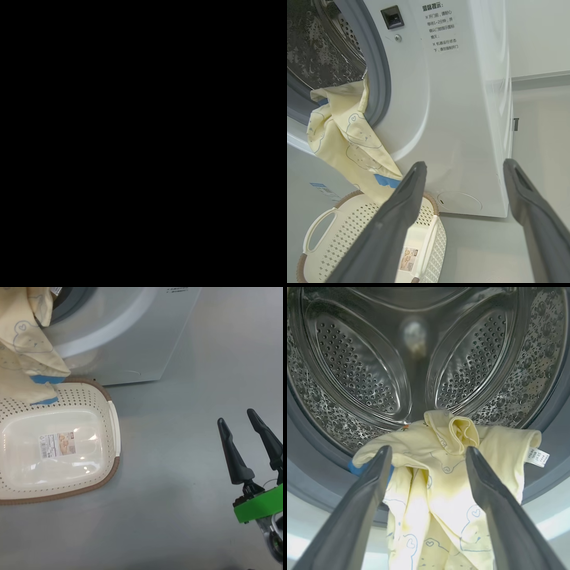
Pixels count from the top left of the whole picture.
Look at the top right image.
distance camera to point column 301, row 150 (centimetres) = 50
line length point column 492, row 242 to point column 487, row 232 (centimetres) = 3
estimated 3D distance, point column 396, row 43 to point column 472, row 41 (centimetres) = 10
depth of point column 426, row 245 (centimetres) = 35
measured distance point column 513, row 45 to point column 426, row 245 (centimetres) = 73
point column 487, row 232 depth (centimetres) = 46
foreground pick, point column 472, row 41 vs point column 396, row 43 = point column 472, row 41
farther one between point column 513, row 45 and point column 492, row 242 = point column 513, row 45
